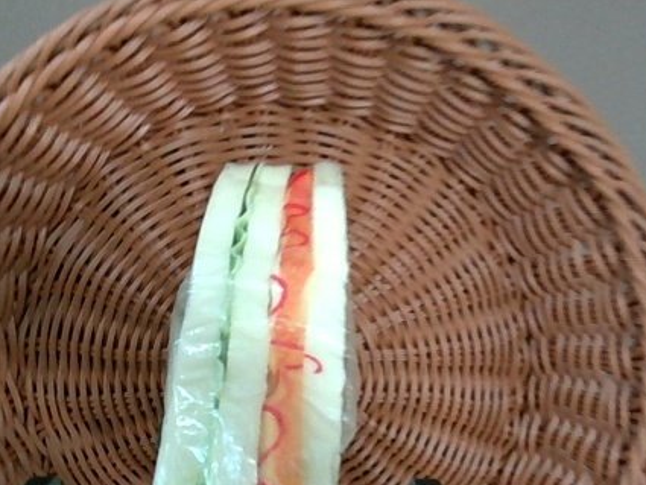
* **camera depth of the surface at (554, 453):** 24.6 cm
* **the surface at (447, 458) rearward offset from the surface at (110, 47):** 6.1 cm
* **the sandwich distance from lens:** 16.4 cm
